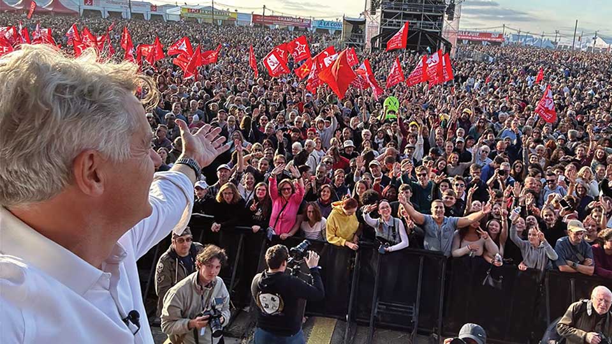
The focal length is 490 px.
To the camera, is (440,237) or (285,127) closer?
(440,237)

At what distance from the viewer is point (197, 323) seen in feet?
12.5

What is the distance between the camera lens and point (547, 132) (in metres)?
12.9

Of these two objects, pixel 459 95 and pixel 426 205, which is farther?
pixel 459 95

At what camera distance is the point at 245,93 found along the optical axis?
52.4ft

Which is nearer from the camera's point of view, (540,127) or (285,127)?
(285,127)

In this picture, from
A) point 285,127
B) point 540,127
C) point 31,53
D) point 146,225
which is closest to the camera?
point 31,53

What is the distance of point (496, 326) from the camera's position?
5473mm

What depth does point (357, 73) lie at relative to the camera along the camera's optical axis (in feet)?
51.1

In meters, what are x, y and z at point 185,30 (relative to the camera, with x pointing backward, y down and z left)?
(-52.00, -15.10, 12.82)

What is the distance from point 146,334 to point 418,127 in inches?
419

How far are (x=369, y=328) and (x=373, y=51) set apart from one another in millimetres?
38107

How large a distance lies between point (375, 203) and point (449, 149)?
4.45 metres

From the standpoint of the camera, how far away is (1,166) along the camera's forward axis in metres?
1.02

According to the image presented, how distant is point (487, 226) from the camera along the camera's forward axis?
5.79 m

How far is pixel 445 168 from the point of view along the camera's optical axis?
29.8ft

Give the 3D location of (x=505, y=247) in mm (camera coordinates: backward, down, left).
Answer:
(-5762, 897, -2363)

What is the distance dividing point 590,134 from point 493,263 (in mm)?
9363

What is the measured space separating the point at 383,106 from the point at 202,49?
2584cm

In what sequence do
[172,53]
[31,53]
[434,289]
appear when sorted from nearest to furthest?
[31,53]
[434,289]
[172,53]

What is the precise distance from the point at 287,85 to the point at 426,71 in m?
5.92

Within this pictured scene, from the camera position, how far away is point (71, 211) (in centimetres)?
109

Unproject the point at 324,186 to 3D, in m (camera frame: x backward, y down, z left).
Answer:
(-6.77, 0.20, -0.26)
